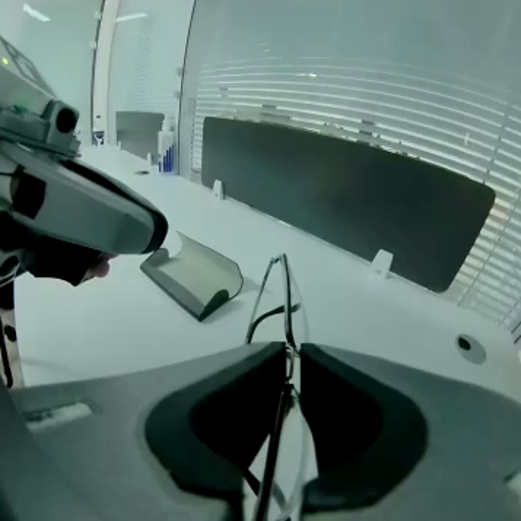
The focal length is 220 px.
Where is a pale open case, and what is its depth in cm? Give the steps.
Pixel: (190, 279)
Opposite edges: (173, 298), (215, 251)
Size in the image = sqrt((215 - 173)^2 + (298 - 251)^2) = 63 px
Actual size ≈ 10.4 cm
Distance = focal length * actual size / size in the image = 220 * 10.4 / 63 = 36.3 cm
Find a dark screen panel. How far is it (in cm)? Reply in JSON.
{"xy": [345, 210], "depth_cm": 49.6}
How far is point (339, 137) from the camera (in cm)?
45.4
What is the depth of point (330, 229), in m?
0.533
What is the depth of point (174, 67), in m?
0.702
